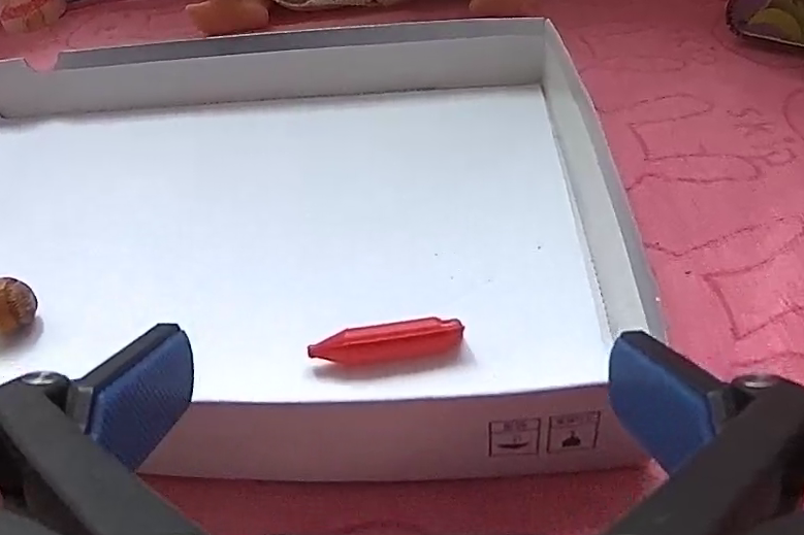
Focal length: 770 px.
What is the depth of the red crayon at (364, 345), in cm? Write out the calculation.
Actual size ≈ 4.5 cm
Opposite edges: (309, 353), (462, 332)
Size in the image = √((462 - 309)² + (353 - 332)²) = 154 px
Depth = focal length × actual size / size in the image = 770 × 4.5 / 154 = 22.5 cm
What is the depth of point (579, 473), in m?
0.181
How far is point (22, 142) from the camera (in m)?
0.356
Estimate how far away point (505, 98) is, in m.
0.353
